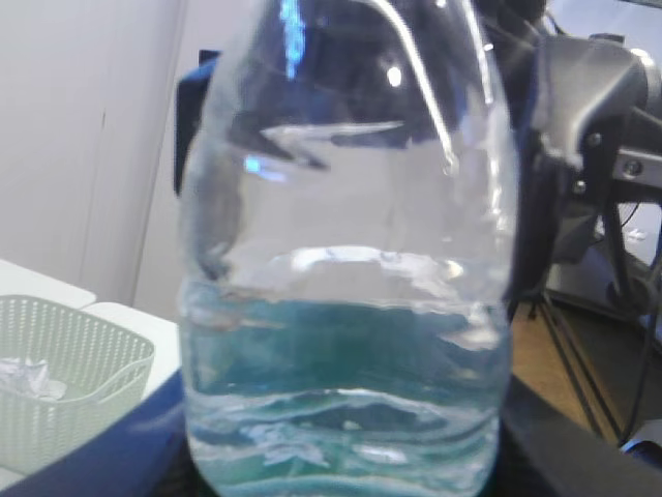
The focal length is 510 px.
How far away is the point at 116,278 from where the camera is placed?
6.262ft

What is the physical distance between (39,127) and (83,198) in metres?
0.307

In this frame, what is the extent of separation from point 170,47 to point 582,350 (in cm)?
316.0

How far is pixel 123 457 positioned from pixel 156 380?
2.091ft

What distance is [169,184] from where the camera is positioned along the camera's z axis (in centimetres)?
182.6

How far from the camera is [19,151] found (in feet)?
4.287

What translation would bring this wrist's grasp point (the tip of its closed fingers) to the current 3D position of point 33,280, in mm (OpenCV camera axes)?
(-492, 48, 724)

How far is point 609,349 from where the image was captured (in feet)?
11.775

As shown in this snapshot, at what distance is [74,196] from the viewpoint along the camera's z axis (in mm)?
1558

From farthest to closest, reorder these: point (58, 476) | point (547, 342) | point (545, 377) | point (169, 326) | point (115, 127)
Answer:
point (547, 342) → point (545, 377) → point (115, 127) → point (169, 326) → point (58, 476)

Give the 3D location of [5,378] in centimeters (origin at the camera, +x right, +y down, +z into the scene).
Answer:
(-31.2, 14.1, 49.2)

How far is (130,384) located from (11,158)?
1059 mm

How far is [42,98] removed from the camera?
1.309 meters

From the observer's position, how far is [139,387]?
0.516m

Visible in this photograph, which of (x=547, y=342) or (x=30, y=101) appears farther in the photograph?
(x=547, y=342)

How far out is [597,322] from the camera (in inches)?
163.09

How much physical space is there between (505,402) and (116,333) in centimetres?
56.8

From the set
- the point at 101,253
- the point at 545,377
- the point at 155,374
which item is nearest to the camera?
the point at 155,374

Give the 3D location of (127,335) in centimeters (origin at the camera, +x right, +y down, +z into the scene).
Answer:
(-22.8, 11.7, 57.3)

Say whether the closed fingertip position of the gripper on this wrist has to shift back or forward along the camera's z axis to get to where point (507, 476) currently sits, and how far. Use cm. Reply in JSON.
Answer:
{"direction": "back", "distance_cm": 4.2}

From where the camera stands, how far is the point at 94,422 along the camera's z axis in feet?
1.518

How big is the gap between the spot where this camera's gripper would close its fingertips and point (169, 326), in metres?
0.739

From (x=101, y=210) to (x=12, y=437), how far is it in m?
1.368

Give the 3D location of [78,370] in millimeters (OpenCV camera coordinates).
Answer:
(-291, 159, 589)

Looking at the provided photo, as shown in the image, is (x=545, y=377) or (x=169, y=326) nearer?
(x=169, y=326)

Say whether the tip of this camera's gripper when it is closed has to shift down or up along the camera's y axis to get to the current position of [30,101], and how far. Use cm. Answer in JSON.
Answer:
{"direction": "up", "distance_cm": 35.4}

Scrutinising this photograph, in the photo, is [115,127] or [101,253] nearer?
[115,127]
